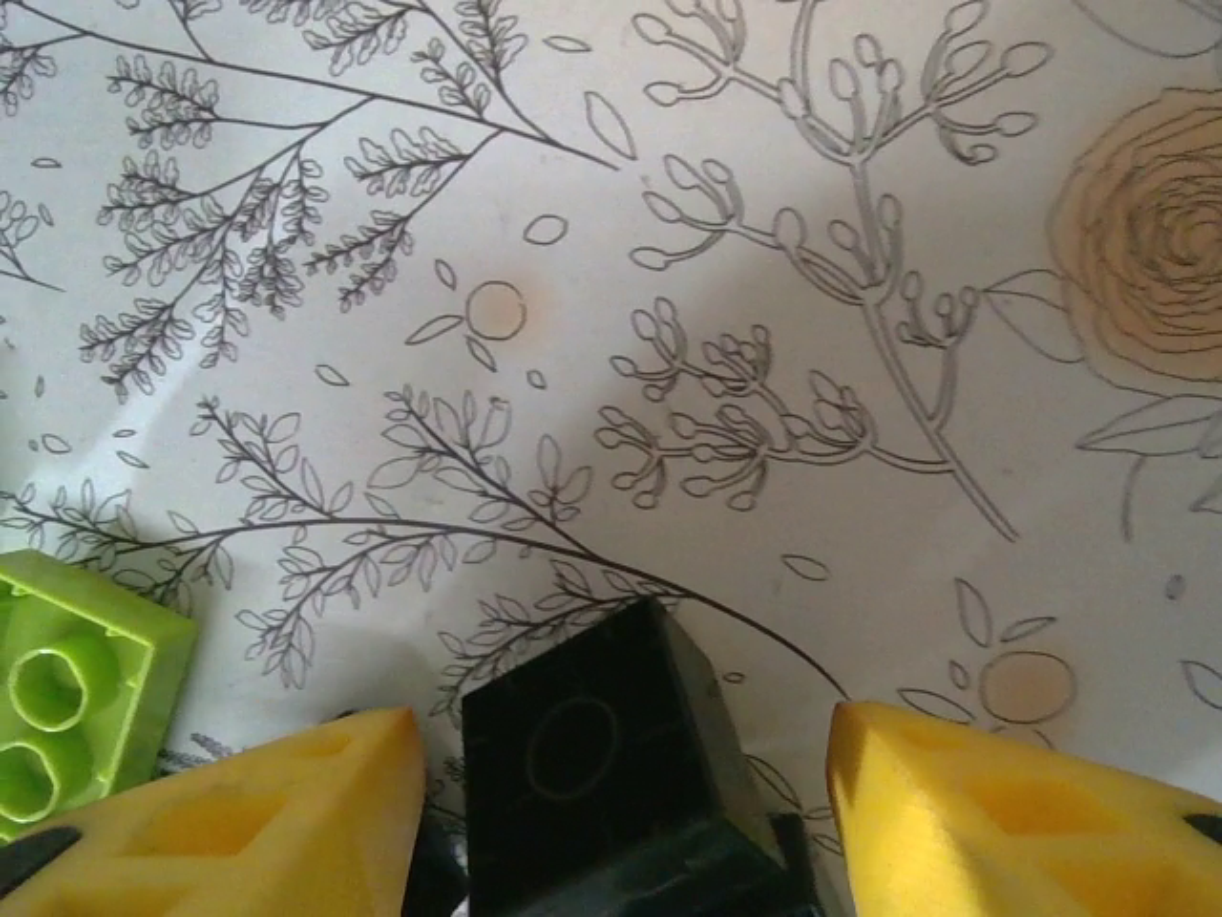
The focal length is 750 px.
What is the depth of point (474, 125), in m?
0.109
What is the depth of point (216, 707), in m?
0.122
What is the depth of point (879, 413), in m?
0.105
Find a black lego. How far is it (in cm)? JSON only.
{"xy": [600, 765], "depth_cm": 9.4}
